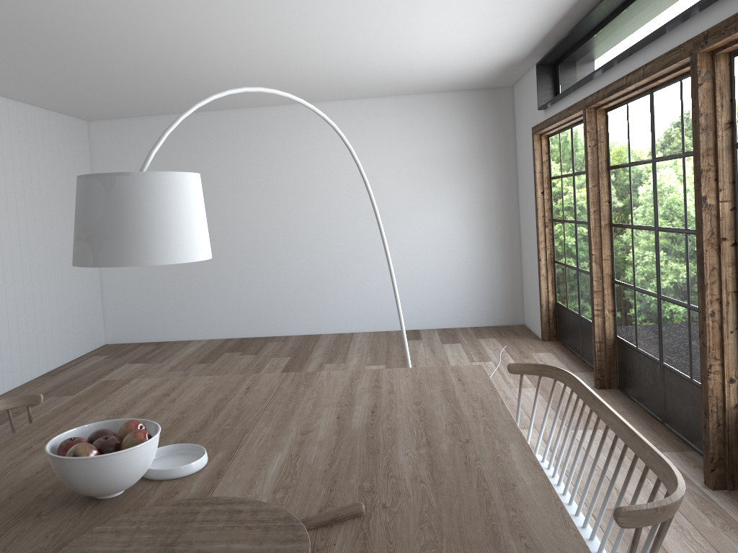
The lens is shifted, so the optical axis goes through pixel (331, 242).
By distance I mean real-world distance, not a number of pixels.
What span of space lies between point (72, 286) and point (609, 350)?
226 inches

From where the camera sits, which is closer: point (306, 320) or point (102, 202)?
point (102, 202)

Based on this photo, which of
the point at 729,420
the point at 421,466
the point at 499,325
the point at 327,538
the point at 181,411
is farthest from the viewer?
the point at 499,325

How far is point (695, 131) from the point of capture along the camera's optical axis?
124 inches

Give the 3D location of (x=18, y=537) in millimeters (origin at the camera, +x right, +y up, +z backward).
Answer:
(-789, -745, -1606)

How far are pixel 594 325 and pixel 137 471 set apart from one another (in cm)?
409

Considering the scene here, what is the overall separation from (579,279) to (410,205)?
8.01ft

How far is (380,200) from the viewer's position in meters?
7.73

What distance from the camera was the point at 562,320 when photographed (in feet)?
21.2

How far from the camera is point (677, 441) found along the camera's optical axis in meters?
3.83

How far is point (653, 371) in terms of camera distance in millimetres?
4217

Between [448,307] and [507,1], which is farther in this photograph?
[448,307]

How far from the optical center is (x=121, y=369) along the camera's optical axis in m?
6.70

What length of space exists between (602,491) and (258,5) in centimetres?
342

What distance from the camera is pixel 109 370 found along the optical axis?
21.9 ft

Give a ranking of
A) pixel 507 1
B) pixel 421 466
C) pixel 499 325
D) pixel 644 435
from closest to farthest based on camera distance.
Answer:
pixel 421 466 → pixel 644 435 → pixel 507 1 → pixel 499 325

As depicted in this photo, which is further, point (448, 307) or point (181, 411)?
point (448, 307)

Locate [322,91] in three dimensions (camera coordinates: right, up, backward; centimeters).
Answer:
(-11, 168, -704)

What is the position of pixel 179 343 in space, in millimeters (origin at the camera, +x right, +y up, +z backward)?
(-1889, -1252, -7909)

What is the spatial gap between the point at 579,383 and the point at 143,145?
21.9 ft

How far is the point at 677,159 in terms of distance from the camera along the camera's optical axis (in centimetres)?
369

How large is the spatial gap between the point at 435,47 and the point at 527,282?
10.4 feet

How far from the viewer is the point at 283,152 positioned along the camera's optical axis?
25.6 feet
